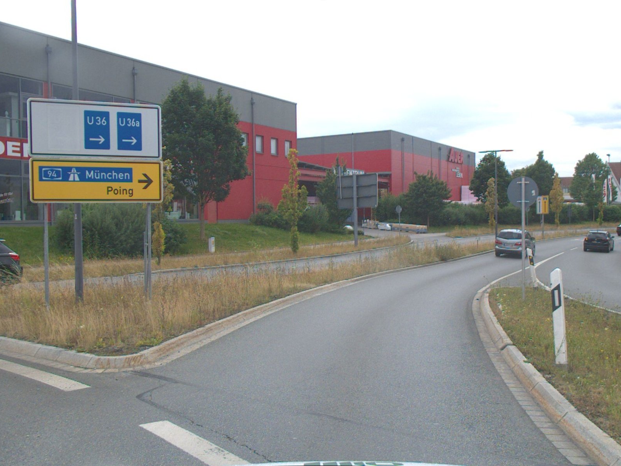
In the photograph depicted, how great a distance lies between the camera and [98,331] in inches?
342

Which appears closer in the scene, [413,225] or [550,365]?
[550,365]

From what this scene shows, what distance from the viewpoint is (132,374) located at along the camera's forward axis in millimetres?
6905

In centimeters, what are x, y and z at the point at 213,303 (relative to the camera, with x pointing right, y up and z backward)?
(-177, -122, -1154)

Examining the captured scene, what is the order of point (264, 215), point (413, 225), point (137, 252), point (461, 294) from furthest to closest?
point (413, 225)
point (264, 215)
point (137, 252)
point (461, 294)

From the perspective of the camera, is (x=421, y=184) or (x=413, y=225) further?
(x=421, y=184)

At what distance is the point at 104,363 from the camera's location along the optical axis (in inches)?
286

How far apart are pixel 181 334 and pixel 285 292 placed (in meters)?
6.71

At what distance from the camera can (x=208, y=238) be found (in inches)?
1650

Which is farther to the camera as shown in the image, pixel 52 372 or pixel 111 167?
pixel 111 167

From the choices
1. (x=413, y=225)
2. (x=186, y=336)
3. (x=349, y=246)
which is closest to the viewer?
(x=186, y=336)

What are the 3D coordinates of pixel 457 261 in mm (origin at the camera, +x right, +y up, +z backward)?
(7595, -1392, -32232)

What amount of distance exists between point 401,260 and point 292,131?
109 ft

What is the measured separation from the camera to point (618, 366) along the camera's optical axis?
6.61m

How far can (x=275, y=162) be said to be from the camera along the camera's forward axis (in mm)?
57466

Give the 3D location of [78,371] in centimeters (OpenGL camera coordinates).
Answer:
(-259, -148, -705)

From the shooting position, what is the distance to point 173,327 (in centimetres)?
924

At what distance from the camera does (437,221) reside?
74688 mm

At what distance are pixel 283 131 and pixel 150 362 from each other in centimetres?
5220

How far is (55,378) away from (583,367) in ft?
19.1

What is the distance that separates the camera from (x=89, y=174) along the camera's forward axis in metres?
10.4

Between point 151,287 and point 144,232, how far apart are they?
18489mm

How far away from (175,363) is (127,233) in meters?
25.0
